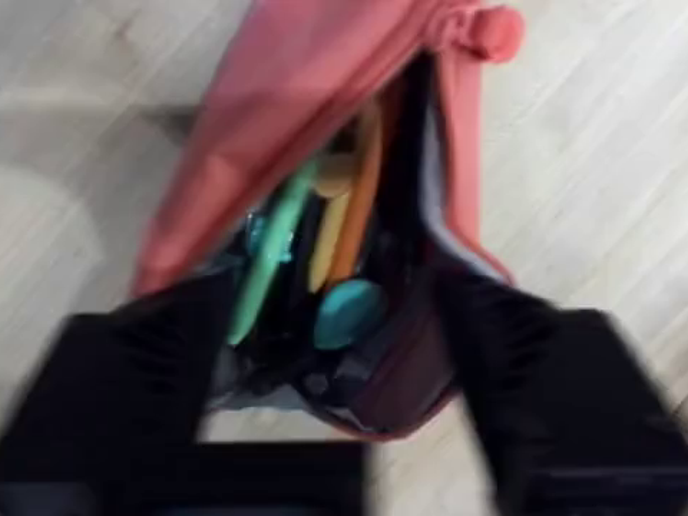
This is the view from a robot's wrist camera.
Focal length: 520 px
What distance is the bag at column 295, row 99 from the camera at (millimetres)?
172

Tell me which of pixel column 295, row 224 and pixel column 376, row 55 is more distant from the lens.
pixel column 295, row 224

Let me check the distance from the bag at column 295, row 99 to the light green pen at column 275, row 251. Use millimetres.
72

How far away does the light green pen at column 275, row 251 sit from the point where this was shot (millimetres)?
223

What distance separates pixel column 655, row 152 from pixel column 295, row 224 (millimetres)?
220

